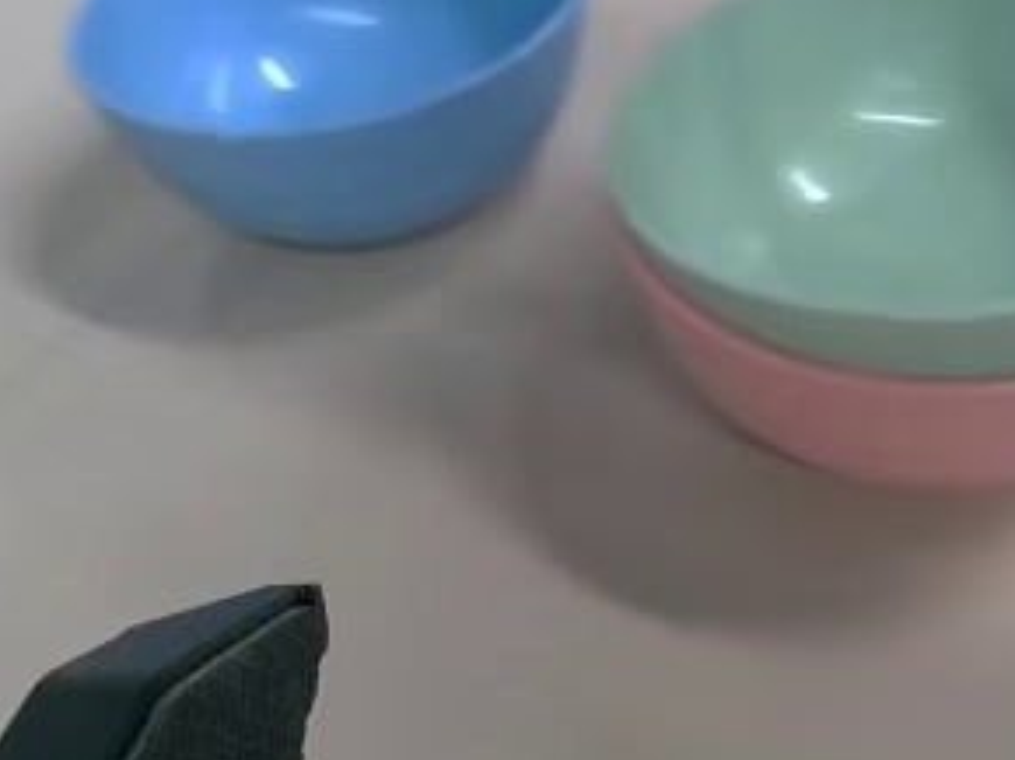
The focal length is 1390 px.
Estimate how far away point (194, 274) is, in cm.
36.6
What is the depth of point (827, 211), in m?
0.329
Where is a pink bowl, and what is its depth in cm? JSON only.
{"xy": [911, 432], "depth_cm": 25.0}
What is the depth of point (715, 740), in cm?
25.5
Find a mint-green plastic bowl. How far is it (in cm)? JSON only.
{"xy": [957, 152], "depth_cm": 32.8}
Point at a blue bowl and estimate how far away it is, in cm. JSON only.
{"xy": [334, 61], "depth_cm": 41.0}
